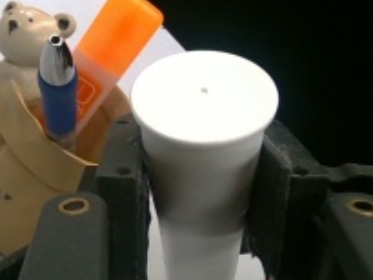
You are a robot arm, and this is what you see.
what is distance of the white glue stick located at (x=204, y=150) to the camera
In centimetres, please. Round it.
8
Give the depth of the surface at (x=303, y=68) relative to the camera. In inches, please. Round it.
44
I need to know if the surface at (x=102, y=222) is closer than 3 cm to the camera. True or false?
False.
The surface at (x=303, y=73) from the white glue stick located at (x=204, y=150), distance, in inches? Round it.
44
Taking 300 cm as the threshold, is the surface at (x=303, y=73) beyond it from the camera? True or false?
False.
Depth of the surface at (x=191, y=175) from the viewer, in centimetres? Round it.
8
